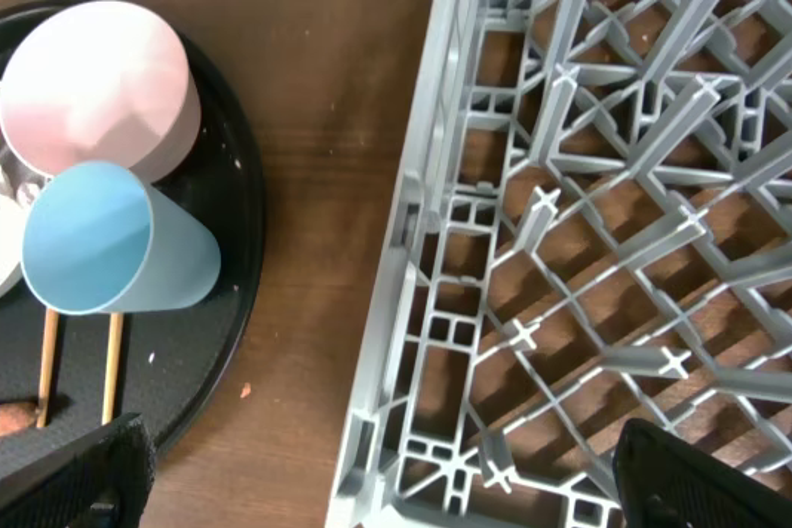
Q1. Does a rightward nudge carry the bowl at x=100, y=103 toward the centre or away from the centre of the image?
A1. toward the centre

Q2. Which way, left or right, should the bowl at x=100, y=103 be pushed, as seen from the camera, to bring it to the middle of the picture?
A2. right

